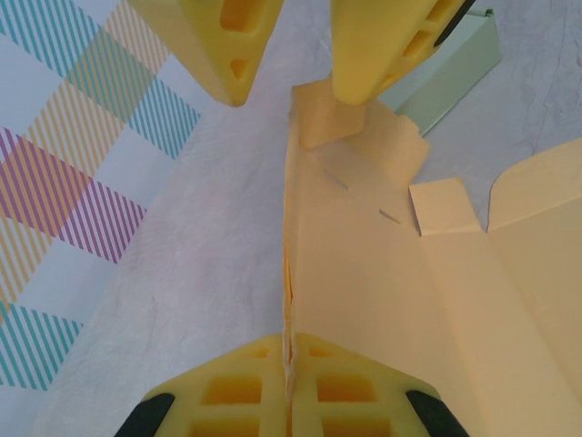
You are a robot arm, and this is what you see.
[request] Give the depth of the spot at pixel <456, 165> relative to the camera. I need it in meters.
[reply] I'd estimate 0.26 m.
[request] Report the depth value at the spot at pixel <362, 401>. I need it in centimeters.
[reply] I'd estimate 7 cm.
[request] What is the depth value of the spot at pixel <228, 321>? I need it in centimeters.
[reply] Depth: 31 cm.
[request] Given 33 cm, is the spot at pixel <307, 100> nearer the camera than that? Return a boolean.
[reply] True
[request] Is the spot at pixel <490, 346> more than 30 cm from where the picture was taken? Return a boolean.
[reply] False
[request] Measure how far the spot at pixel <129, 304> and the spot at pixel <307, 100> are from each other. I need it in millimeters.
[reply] They're about 349 mm apart.
